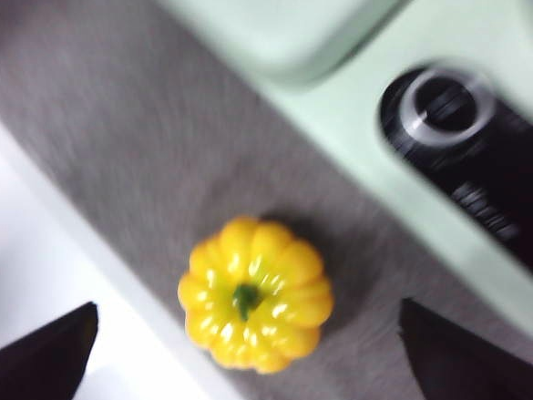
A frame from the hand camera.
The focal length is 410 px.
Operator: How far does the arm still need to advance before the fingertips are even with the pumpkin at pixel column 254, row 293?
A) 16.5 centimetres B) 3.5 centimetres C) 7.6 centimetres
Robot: C)
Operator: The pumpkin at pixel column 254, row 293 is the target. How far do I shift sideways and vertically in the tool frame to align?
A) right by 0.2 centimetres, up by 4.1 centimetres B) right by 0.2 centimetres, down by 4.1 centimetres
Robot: B)
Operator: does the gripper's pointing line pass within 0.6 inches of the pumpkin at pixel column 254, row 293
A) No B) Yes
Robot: A)
